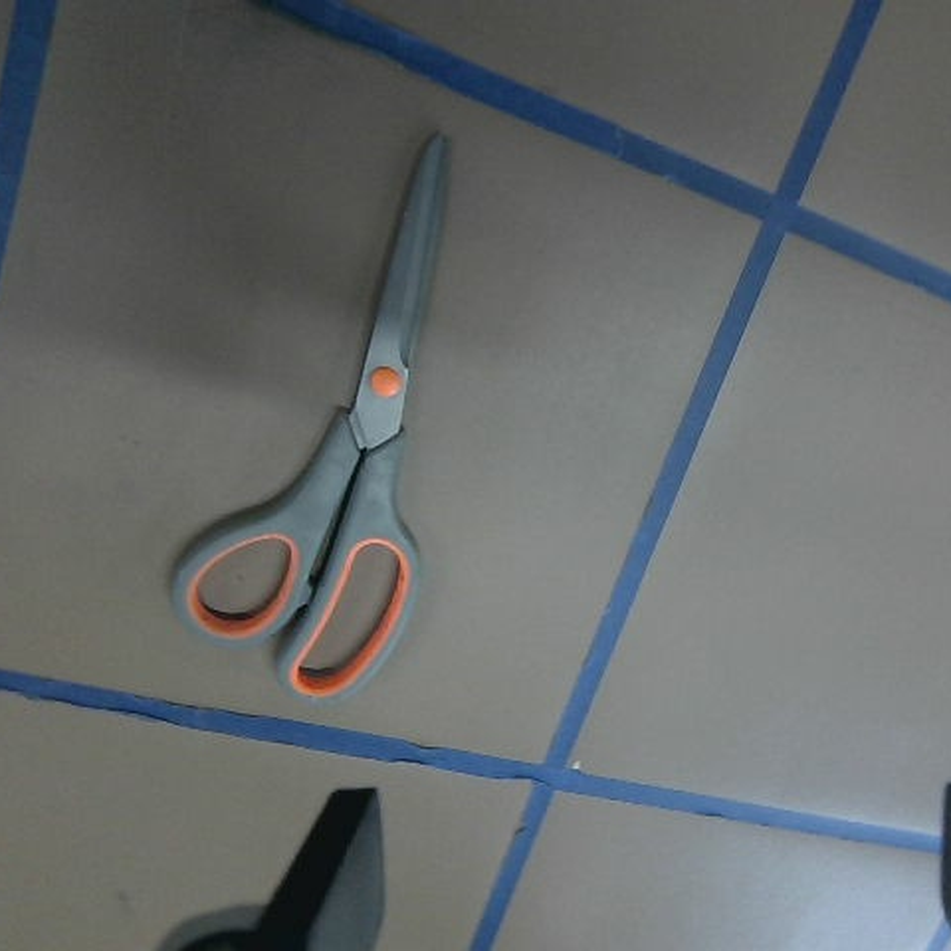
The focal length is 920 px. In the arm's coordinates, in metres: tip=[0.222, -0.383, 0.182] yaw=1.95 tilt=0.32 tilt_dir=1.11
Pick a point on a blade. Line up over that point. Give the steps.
Blade: at (405, 302)
Spot straight below the gripper: (506, 469)
Error right in the picture ≈ -0.032 m
Error up in the picture ≈ 0.061 m
Picture right, in the arm's axes = (cos(yaw), sin(yaw)) = (cos(1.95), sin(1.95)) = (-0.370, 0.929)
Picture up, in the arm's axes = (-sin(yaw), cos(yaw)) = (-0.929, -0.370)
Move = error right × picture right + error up × picture up = -0.032 × (-0.370, 0.929) + 0.061 × (-0.929, -0.370) = (-0.045, -0.052) m
New position = tip + move = (0.222, -0.383) + (-0.045, -0.052) = (0.177, -0.435) m
Length of the move = √((-0.045)² + (-0.052)²) = 0.069 m
Lined up already (within 0.02 m)? 0.069 ≥ 0.02, so no
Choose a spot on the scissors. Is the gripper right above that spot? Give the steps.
Scissors: at (337, 514)
Spot straight below the gripper: (506, 469)
Error right in the picture ≈ -0.060 m
Error up in the picture ≈ -0.010 m
Picture right, in the arm's axes = (cos(yaw), sin(yaw)) = (cos(1.95), sin(1.95)) = (-0.370, 0.929)
Picture up, in the arm's axes = (-sin(yaw), cos(yaw)) = (-0.929, -0.370)
Move = error right × picture right + error up × picture up = -0.060 × (-0.370, 0.929) + (-0.010) × (-0.929, -0.370) = (0.031, -0.052) m
New position = tip + move = (0.222, -0.383) + (0.031, -0.052) = (0.253, -0.435) m
Length of the move = √(0.031² + (-0.052)²) = 0.061 m
Lined up (within 0.02 m)? 0.061 ≥ 0.02, so no
